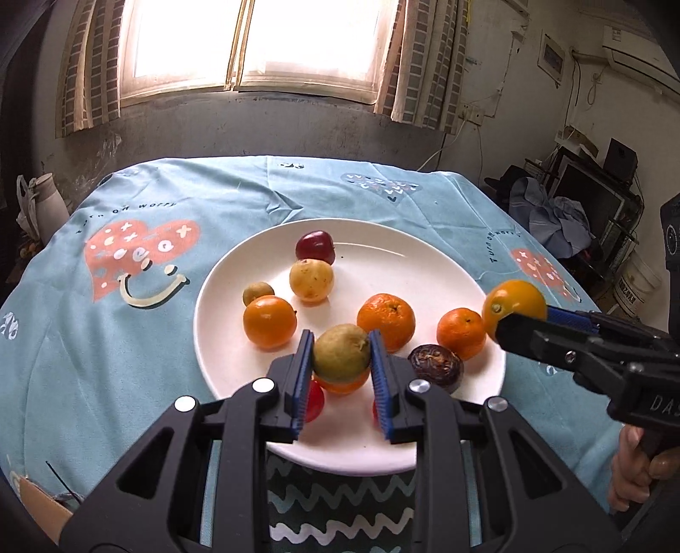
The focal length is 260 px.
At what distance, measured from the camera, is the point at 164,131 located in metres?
0.730

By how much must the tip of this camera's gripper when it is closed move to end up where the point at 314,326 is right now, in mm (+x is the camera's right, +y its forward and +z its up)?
(-21, 81, -11)

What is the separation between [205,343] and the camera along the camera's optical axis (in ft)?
0.508

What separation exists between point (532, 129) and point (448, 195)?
118.3 centimetres

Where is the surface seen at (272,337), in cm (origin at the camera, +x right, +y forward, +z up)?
(-4.7, 17.3, -4.6)

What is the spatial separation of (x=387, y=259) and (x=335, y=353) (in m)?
0.197

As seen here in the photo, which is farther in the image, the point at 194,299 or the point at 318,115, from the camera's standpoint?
the point at 318,115

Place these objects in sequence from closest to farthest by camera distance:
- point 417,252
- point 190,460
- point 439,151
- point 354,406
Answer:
point 190,460 < point 354,406 < point 417,252 < point 439,151

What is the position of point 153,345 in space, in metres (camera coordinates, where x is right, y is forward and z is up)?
(-0.145, 0.159, -0.058)

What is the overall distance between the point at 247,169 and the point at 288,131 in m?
0.547

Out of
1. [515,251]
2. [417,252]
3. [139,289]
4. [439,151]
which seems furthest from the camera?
[439,151]

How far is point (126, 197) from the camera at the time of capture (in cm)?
31.1

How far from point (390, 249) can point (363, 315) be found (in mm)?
122

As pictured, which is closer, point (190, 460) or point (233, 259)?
point (190, 460)

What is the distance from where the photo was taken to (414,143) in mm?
1006

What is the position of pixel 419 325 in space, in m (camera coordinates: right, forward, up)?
(0.072, 0.227, -0.050)

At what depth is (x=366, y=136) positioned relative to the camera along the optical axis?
96.8 centimetres

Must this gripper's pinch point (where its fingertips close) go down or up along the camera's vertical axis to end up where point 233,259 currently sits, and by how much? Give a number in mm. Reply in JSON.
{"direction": "up", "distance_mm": 45}

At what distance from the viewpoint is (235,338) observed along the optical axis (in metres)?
0.184

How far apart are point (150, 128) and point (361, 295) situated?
3.435 feet

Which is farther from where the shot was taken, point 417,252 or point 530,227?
point 530,227

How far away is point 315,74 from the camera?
0.768 meters

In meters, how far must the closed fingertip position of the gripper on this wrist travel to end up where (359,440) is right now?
0.075

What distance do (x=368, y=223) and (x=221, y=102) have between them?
0.852m

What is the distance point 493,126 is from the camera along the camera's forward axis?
1.015 metres

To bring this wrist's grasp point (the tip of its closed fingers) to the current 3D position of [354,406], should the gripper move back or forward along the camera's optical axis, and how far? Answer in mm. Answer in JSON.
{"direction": "forward", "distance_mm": 30}

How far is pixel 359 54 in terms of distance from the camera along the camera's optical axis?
29.90 inches
